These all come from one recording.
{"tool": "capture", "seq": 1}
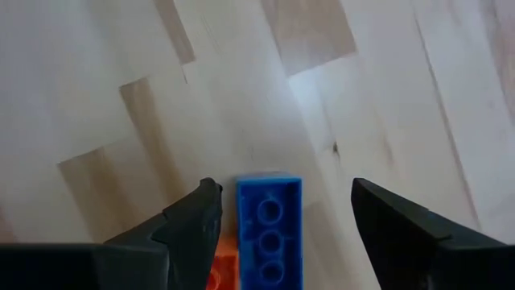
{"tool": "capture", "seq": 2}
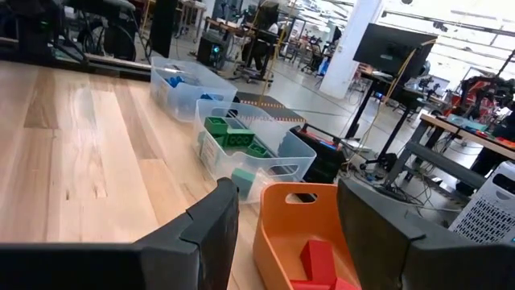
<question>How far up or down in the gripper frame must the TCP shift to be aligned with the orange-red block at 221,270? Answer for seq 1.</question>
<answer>In the gripper frame, the vertical correction needed to align with the orange-red block at 221,270 is 4.4 cm down.</answer>
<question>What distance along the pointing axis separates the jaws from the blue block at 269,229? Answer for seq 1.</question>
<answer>The fingertips would draw level with the blue block at 269,229 after a forward move of 0.9 cm.</answer>
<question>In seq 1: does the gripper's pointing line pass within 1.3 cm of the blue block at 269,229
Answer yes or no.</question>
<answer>No</answer>
